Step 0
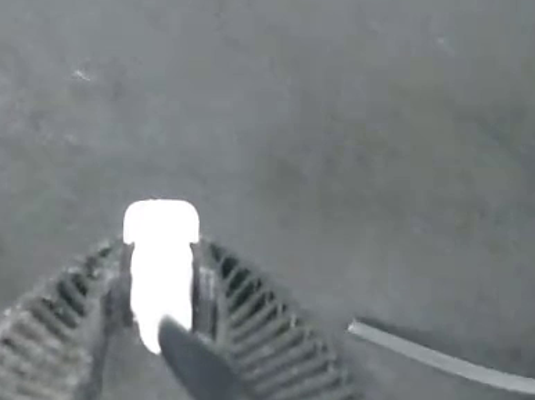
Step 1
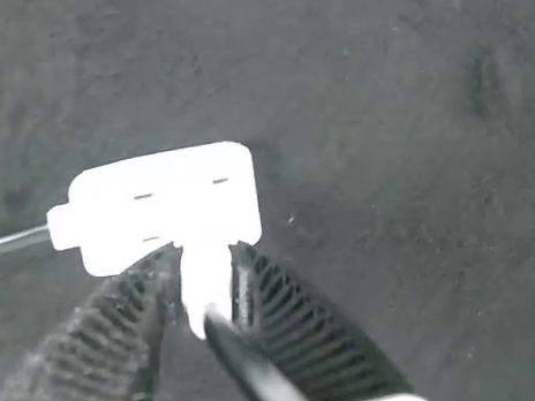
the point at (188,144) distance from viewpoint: 16 cm
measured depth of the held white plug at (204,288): 12 cm
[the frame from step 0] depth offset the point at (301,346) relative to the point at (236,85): -8 cm
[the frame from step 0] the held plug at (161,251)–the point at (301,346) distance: 4 cm
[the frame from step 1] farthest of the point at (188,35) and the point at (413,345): the point at (413,345)
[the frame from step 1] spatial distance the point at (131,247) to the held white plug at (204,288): 3 cm
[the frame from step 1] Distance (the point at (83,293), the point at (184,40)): 8 cm
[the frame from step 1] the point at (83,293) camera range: 16 cm
